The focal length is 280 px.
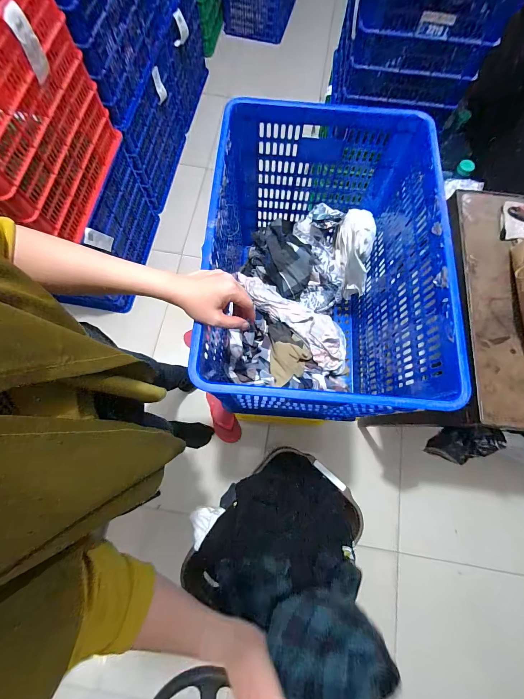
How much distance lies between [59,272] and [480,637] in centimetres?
214.4

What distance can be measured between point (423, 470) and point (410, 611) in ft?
3.001

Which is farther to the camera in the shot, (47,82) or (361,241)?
(47,82)

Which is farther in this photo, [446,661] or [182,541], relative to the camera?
[446,661]

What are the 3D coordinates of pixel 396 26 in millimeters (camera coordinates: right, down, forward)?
(394, -944, 828)

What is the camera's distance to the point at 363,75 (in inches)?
37.96

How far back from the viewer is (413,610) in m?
1.501

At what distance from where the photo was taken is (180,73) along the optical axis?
1.572 meters

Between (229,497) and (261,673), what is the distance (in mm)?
547

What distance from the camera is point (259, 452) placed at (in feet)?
4.135

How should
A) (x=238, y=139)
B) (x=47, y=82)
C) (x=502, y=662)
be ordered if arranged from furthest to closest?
(x=502, y=662), (x=47, y=82), (x=238, y=139)

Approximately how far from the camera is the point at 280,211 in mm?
853

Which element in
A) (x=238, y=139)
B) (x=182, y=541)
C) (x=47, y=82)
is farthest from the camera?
(x=182, y=541)

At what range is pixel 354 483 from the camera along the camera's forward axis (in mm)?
1341

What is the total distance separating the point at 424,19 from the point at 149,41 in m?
1.124

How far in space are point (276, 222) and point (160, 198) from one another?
1.079 meters

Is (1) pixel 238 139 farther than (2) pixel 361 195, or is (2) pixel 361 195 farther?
(2) pixel 361 195

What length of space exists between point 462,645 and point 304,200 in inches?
80.60

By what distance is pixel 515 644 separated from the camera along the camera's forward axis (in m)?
1.252

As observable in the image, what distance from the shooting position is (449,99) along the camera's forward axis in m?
0.976

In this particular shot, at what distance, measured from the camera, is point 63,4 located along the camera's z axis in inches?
32.99

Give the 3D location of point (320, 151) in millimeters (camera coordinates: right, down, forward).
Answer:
(137, -465, 667)

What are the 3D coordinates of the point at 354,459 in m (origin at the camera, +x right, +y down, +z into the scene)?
(0.443, 0.526, 1.360)
